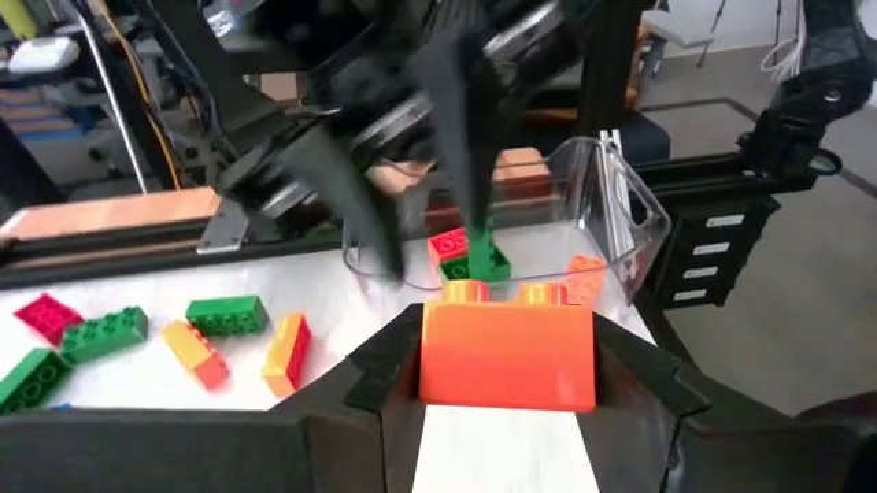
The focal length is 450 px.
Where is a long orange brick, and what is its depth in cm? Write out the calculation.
Location: (507, 352)
Endpoints: (422, 341), (592, 348)
Size in the image = sqrt((592 - 422)^2 + (348 - 341)^2) = 170 px
Physical size: about 3.2 cm
Depth = focal length * physical size / size in the image = 450 * 3.2 / 170 = 8.5 cm
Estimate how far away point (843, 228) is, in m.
1.63
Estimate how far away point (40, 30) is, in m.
1.46
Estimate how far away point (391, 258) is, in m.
0.17
